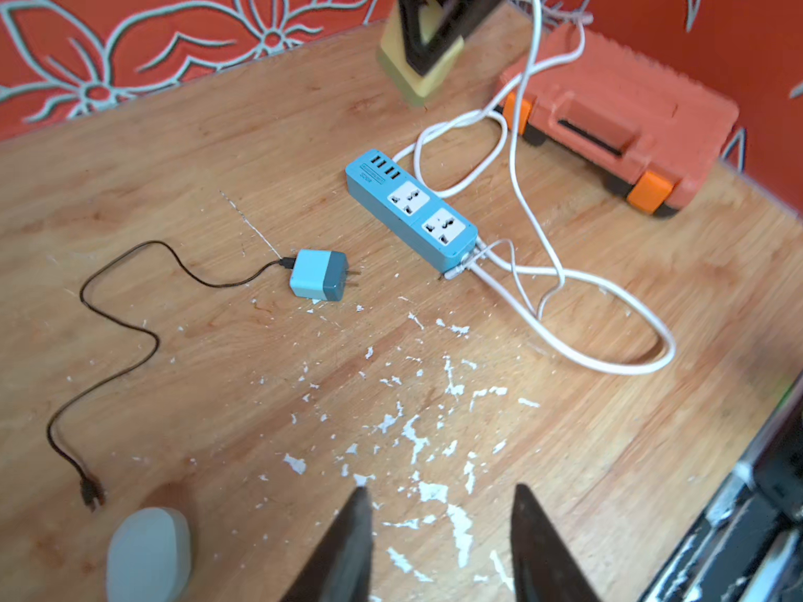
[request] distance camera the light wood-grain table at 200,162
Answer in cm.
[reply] 41 centimetres
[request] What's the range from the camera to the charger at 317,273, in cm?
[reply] 33 centimetres
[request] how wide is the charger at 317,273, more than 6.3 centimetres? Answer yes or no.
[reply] no
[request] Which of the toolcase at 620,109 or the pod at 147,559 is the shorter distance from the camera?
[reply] the pod
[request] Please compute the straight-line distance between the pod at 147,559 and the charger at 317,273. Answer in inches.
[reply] 9 inches
